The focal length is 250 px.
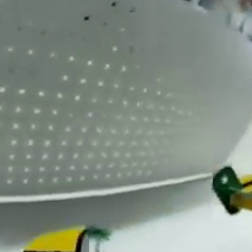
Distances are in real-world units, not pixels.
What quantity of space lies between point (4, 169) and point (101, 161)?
0.548 ft

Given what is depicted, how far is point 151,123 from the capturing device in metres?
0.434

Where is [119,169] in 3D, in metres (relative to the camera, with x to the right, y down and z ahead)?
(-0.014, 0.081, 0.471)

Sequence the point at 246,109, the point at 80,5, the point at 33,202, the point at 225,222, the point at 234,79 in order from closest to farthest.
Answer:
the point at 80,5, the point at 33,202, the point at 234,79, the point at 225,222, the point at 246,109

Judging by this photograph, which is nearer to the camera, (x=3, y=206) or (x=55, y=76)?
(x=55, y=76)

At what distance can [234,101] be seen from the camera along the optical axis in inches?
20.50

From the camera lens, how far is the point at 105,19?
0.283m

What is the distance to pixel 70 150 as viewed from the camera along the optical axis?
1.264ft

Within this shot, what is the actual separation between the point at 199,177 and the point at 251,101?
24.9 centimetres

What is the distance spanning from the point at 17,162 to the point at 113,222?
20.1 centimetres

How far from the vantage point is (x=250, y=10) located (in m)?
2.921

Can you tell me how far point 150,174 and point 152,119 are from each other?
5.92 inches

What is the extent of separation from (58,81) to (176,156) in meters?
0.324

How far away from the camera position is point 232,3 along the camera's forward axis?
2745mm

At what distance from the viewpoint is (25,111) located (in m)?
0.309

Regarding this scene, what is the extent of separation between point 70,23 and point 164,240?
39.2cm

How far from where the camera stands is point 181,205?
54.0cm

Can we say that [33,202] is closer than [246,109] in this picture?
Yes

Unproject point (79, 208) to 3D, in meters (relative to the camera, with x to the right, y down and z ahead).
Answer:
(-0.089, 0.148, 0.436)

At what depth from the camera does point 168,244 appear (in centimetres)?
43.1

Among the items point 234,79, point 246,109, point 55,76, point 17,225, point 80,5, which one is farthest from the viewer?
point 246,109

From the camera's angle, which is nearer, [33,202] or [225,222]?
[33,202]

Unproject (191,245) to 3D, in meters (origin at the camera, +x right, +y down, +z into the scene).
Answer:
(0.118, 0.235, 0.442)
